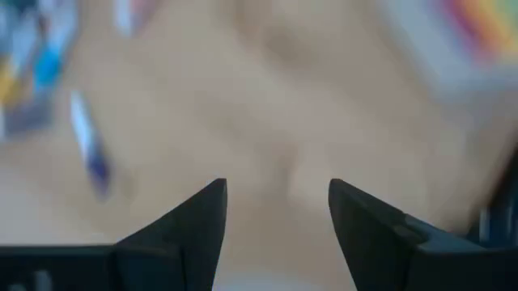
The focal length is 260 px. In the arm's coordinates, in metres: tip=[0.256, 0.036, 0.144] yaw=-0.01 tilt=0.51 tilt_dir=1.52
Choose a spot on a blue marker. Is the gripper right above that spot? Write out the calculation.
Blue marker: pixel (87, 136)
Going straight down, the gripper lands at: (265, 188)
Offset right in the image ≈ -0.170 m
Offset up in the image ≈ 0.048 m
Image right, in the arm's axes = (cos(yaw), sin(yaw)) = (cos(-0.01), sin(-0.01)) = (1.000, -0.010)
Image up, in the arm's axes = (-sin(yaw), cos(yaw)) = (0.010, 1.000)
Move = offset right · image right + offset up · image up = -0.170 · (1.000, -0.010) + 0.048 · (0.010, 1.000) = (-0.170, 0.050) m
Goal = tip + move = (0.256, 0.036) + (-0.170, 0.050) = (0.086, 0.086) m
Length of the move = √((-0.170)² + 0.050²) = 0.177 m
Lined up (within 0.02 m)? 0.177 ≥ 0.02, so no
